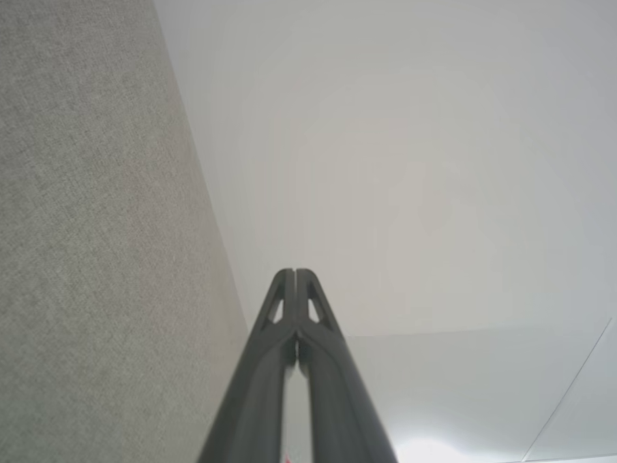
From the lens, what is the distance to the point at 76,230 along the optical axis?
18.7 cm

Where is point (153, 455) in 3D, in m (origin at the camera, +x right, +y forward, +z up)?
(-0.112, 0.238, -0.162)

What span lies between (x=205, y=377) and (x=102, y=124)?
0.807 feet

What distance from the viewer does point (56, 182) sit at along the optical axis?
175mm

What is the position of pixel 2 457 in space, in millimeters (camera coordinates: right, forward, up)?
(-134, 137, -99)

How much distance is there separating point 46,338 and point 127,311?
62mm

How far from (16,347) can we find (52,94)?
0.13 meters

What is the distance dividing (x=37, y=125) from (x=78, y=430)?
166 mm

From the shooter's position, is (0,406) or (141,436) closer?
(0,406)

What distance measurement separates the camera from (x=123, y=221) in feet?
0.75

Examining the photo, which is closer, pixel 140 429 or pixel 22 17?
pixel 22 17

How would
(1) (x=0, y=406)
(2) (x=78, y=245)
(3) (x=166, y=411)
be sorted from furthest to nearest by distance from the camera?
(3) (x=166, y=411), (2) (x=78, y=245), (1) (x=0, y=406)

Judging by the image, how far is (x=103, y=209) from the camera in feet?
0.69

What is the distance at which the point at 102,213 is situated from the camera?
209 millimetres

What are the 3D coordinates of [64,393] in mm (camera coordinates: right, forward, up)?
(-129, 171, -86)

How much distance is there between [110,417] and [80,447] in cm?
2.4

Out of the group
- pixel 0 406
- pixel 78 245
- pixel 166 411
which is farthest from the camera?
pixel 166 411

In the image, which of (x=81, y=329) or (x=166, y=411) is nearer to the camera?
(x=81, y=329)

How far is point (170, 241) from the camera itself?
11.39 inches

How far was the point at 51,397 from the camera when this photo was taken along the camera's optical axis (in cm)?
16.3

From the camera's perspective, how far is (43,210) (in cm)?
16.6

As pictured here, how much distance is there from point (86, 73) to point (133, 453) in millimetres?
249

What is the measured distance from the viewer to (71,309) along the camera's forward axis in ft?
0.59
